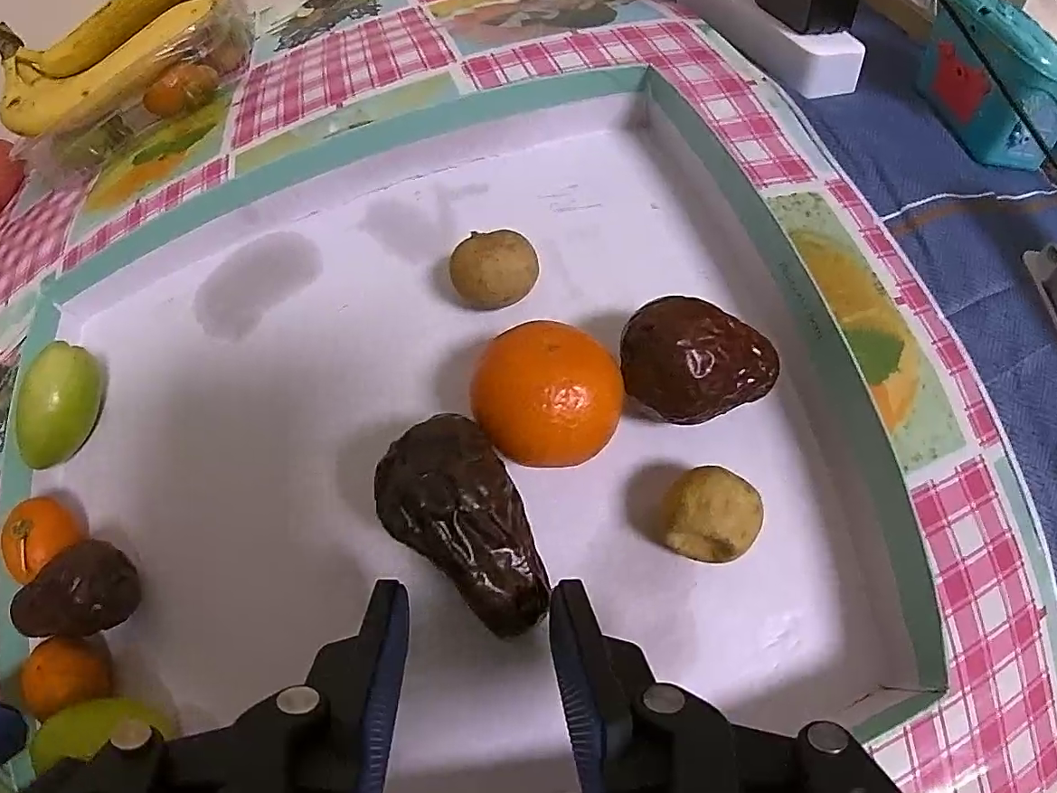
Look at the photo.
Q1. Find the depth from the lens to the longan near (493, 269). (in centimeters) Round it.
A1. 15 centimeters.

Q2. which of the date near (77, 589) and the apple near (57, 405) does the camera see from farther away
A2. The apple.

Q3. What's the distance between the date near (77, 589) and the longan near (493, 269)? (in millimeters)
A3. 162 millimeters.

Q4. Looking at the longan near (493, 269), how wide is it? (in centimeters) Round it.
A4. 3 centimeters.

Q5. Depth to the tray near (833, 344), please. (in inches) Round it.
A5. 5 inches.

